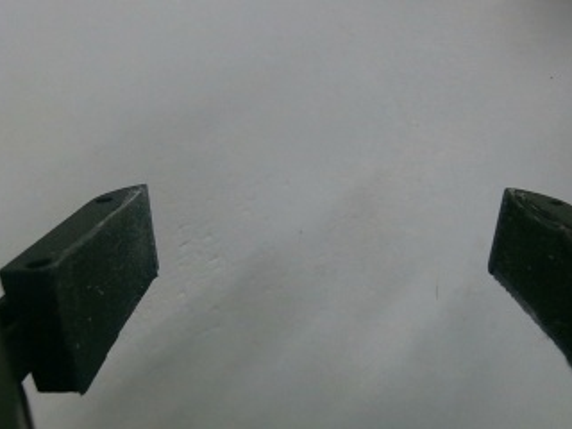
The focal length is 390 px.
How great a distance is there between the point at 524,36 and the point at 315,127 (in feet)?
0.436

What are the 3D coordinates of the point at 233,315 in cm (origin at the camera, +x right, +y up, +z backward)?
(-1.8, -3.5, -13.7)

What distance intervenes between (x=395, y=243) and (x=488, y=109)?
87mm

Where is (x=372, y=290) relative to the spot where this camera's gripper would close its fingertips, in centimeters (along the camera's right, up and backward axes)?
(2.4, -3.3, -3.6)

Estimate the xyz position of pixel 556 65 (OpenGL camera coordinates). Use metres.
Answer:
(0.141, 0.078, -0.196)

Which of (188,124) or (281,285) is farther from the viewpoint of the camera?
(188,124)

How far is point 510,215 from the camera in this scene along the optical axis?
8.7cm

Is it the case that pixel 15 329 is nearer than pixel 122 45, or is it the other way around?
pixel 15 329

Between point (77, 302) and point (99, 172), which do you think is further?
point (99, 172)

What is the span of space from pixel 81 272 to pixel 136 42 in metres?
0.146

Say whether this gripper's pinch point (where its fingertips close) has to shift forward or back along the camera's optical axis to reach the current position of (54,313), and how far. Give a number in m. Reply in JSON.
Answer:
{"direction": "back", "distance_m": 0.042}

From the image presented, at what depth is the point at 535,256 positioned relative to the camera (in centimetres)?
7.9

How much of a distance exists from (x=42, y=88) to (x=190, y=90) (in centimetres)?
6.2

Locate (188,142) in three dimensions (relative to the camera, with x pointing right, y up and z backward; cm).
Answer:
(-4.0, 3.0, -16.3)

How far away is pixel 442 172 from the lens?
0.166 meters

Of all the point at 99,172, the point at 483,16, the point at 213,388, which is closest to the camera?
the point at 213,388

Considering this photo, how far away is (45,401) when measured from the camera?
12.3 cm

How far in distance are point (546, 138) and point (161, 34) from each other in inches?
7.39

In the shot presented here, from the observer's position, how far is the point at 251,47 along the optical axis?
7.30 inches

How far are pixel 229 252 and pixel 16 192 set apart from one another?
0.274ft

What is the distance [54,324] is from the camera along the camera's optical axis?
66 mm

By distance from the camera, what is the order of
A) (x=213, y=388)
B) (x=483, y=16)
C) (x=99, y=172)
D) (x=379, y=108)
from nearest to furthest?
(x=213, y=388) < (x=99, y=172) < (x=379, y=108) < (x=483, y=16)

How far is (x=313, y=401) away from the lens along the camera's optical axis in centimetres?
12.8

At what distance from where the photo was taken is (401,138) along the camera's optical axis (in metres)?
0.171

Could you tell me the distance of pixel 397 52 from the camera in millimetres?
191

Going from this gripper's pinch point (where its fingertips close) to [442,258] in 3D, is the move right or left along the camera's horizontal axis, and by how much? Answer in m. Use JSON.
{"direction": "right", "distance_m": 0.053}

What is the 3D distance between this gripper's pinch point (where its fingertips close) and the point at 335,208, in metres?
0.049
